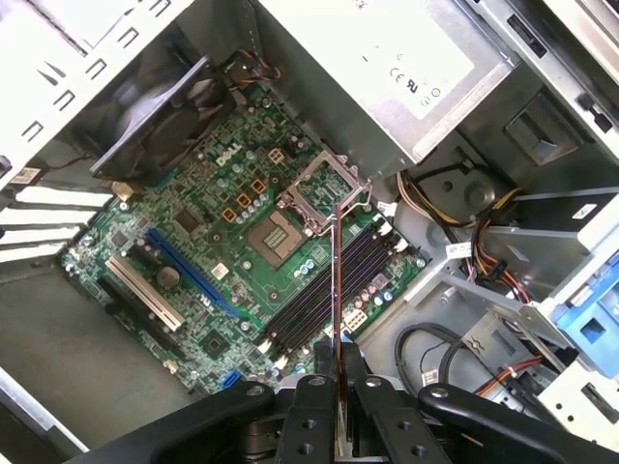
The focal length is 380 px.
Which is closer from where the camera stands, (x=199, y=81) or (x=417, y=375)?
(x=199, y=81)

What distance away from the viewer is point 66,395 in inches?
9.82

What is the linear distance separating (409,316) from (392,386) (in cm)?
27.0

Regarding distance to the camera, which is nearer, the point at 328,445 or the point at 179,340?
the point at 328,445

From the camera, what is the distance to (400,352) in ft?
1.211

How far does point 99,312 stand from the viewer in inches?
13.54

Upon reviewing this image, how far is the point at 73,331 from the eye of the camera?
0.302 meters

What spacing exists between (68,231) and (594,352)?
1.275 ft

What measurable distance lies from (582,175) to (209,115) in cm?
25.6

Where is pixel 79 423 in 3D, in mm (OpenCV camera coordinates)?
(-147, 120, 241)

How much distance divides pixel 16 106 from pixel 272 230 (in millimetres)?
259

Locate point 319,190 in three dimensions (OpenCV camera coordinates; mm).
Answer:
(8, -42, 349)

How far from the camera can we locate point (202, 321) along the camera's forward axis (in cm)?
35.2

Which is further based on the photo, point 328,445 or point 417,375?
point 417,375

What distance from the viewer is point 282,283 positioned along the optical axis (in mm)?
353

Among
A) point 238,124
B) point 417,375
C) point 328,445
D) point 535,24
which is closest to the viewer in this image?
point 328,445

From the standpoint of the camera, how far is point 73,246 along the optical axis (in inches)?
13.56

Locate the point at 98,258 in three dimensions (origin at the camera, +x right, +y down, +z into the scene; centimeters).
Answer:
(-19.3, 2.0, 34.6)

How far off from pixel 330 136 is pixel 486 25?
0.144 meters

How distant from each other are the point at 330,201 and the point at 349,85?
152mm

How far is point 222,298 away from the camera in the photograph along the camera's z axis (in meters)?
0.345

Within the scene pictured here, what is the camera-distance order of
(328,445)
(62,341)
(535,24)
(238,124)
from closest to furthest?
(328,445), (535,24), (62,341), (238,124)

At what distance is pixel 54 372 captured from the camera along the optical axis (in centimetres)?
25.6
